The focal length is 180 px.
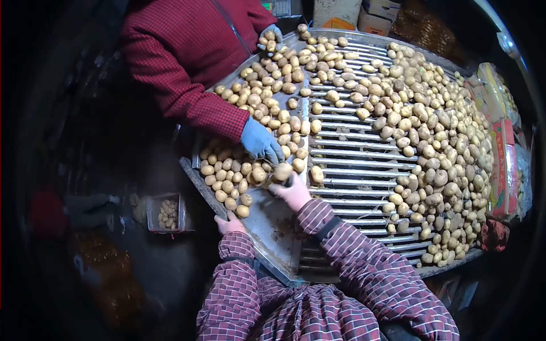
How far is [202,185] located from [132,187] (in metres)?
1.305

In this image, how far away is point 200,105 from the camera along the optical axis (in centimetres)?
41.6

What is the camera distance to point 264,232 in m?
0.530

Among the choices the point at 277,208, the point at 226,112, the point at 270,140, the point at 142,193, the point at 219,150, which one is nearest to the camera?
the point at 226,112

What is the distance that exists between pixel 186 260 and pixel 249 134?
5.125ft

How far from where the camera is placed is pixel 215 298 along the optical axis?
276 mm

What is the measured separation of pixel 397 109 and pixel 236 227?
0.630m

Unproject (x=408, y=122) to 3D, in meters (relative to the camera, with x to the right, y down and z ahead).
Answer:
(0.464, -0.165, 0.449)

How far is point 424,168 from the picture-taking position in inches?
16.40

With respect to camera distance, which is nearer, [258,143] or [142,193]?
[258,143]

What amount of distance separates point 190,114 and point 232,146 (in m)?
0.204

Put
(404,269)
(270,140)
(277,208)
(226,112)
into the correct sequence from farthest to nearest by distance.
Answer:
(277,208)
(270,140)
(226,112)
(404,269)

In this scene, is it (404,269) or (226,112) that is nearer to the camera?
(404,269)

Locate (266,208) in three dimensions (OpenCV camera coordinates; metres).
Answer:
(-0.020, 0.119, 0.538)

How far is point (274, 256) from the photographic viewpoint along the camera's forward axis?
1.657ft

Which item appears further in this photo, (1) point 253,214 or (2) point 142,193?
(2) point 142,193

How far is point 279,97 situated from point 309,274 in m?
0.606

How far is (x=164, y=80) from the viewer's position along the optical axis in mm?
340

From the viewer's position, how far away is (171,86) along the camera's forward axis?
361 millimetres

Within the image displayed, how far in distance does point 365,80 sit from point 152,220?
1.233 metres

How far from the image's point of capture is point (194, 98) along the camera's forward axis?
1.312 ft

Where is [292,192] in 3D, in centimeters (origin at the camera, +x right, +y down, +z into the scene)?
(4.6, 5.4, 42.4)

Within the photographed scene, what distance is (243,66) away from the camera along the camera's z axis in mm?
614
